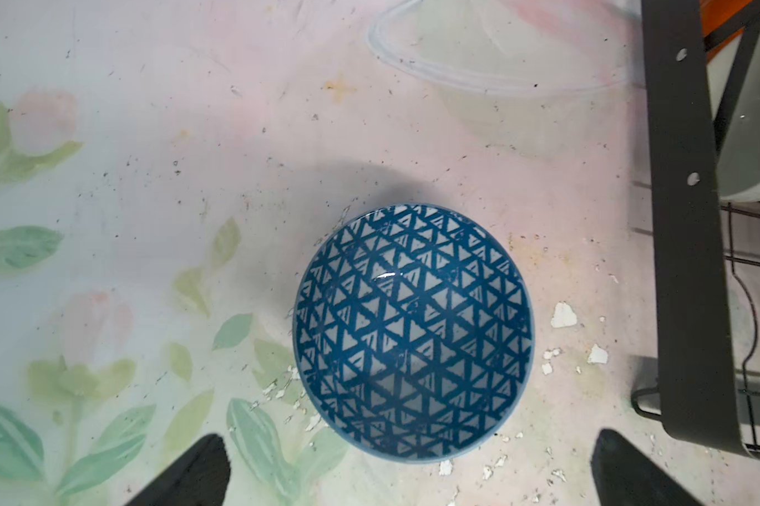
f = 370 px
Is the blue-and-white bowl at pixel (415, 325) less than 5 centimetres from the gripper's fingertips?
no
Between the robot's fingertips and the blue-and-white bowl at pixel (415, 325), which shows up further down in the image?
the robot's fingertips
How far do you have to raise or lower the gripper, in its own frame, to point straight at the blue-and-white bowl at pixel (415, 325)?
down by 6.6 centimetres
